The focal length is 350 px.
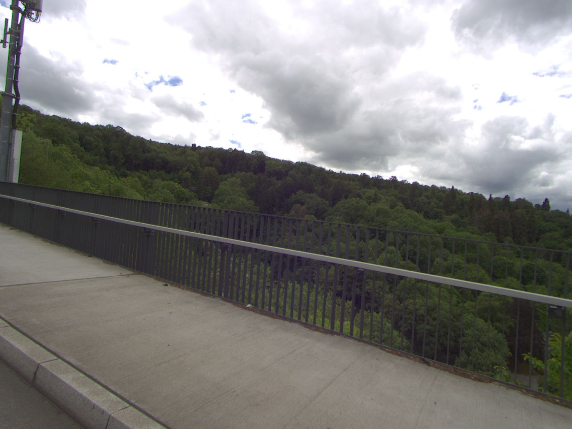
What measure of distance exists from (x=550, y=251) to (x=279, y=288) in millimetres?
44222

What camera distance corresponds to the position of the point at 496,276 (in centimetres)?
350

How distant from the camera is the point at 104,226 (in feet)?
24.0

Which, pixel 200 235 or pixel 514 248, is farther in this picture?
pixel 200 235

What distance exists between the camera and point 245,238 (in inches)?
207

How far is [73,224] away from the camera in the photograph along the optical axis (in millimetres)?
8104

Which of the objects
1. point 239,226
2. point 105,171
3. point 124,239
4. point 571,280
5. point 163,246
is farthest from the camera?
point 105,171

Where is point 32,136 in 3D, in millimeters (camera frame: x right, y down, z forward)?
(-16828, -4977, 23479)

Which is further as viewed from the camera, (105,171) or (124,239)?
(105,171)

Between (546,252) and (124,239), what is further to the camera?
(124,239)

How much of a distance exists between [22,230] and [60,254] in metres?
3.77

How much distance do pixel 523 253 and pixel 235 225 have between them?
356cm

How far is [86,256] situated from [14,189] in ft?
17.5

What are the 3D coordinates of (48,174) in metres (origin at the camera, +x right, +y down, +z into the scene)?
(-17.09, -2.76, 25.33)

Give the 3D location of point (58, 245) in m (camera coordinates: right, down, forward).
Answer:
(-5.44, 0.71, 8.41)

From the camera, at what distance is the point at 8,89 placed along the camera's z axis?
12.6 metres

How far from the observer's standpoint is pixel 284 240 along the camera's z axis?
4.79 metres

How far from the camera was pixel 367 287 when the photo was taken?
4.17 meters

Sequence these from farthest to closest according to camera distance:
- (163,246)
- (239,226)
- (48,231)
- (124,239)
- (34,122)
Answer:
(34,122)
(48,231)
(124,239)
(163,246)
(239,226)

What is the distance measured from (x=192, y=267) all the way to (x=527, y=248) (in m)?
4.56

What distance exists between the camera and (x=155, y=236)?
6353mm

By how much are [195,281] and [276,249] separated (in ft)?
63.1

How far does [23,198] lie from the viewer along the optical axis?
1019 cm
